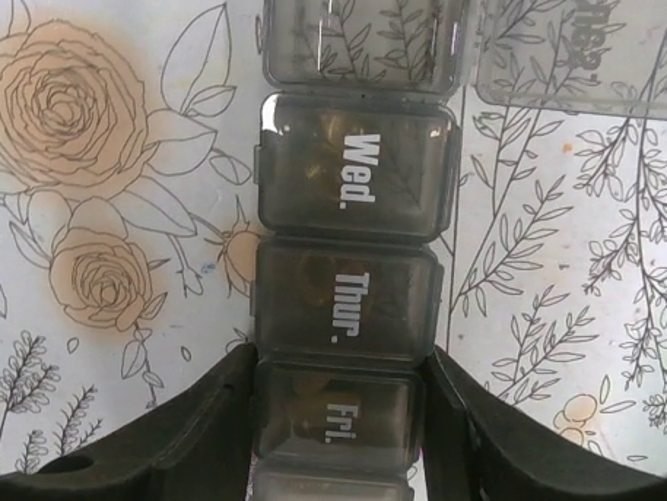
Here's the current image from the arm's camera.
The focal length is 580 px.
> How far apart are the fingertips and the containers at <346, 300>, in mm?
32
